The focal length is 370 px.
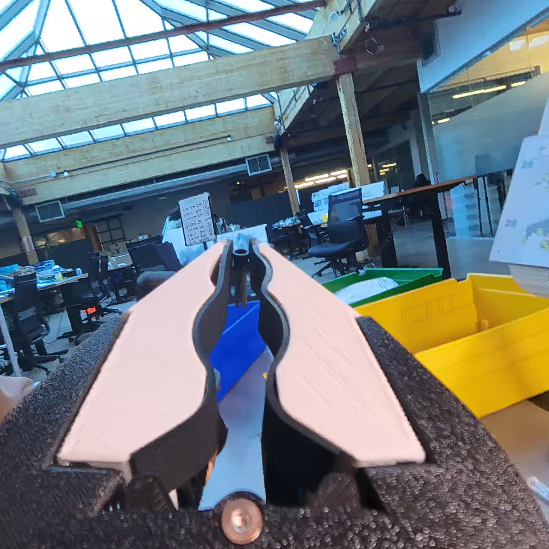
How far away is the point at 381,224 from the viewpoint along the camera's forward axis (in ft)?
14.401

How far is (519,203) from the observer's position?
393 millimetres

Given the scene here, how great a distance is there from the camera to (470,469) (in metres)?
0.064

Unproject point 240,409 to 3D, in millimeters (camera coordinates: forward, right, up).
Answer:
(558, -57, -206)

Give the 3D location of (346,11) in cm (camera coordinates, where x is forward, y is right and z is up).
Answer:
(508.7, 90.3, 346.4)

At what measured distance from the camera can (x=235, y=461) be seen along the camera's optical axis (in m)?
0.432

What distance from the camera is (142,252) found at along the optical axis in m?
4.022

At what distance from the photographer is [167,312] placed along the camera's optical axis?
94mm

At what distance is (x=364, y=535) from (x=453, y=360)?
391 mm

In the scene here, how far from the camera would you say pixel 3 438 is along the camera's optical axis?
0.062 m

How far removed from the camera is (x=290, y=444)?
7.1 centimetres

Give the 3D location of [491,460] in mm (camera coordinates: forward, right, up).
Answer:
(66, 36, -32)

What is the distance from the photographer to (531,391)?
447mm
